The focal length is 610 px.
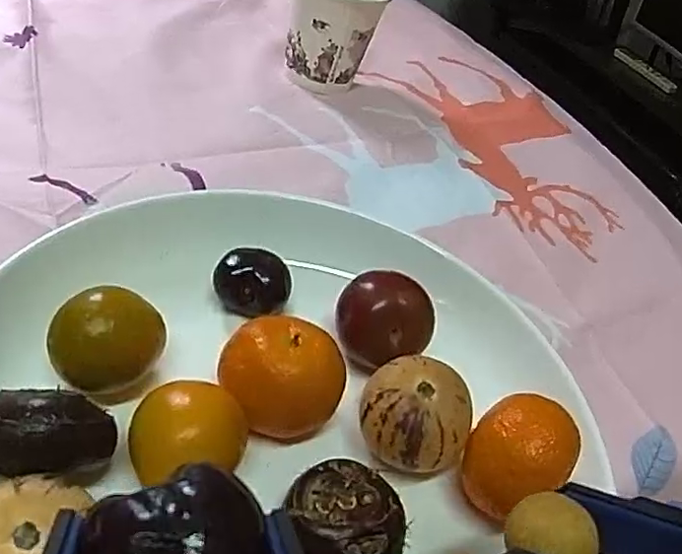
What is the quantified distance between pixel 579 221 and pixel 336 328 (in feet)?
0.697

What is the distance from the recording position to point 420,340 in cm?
24.1

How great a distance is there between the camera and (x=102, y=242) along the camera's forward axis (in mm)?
235

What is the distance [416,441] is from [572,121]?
41.6 centimetres

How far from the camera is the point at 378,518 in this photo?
179 mm

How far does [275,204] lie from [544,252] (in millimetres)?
171

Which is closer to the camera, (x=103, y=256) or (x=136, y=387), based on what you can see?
(x=136, y=387)

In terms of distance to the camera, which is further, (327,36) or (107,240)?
(327,36)

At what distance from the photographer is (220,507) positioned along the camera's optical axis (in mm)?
104

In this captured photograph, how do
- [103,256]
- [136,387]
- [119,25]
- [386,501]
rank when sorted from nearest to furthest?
[386,501] → [136,387] → [103,256] → [119,25]

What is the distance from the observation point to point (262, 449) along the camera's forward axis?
0.212 metres

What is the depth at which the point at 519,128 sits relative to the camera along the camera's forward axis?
0.450 m

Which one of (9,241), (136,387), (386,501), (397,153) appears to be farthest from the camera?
(397,153)

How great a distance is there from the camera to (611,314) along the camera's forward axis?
327 mm

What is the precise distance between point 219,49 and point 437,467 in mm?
373

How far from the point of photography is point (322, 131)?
1.288 feet

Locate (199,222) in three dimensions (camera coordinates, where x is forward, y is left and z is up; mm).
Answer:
(261, 61, 24)

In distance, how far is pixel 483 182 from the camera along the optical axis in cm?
38.6

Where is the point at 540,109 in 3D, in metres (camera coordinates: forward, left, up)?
(0.488, -0.176, 0.143)

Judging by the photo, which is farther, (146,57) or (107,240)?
(146,57)

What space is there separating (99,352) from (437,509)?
13.6cm

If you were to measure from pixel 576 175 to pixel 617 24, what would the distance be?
1279 mm

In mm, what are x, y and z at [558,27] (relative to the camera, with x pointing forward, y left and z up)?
(1102, -464, 503)
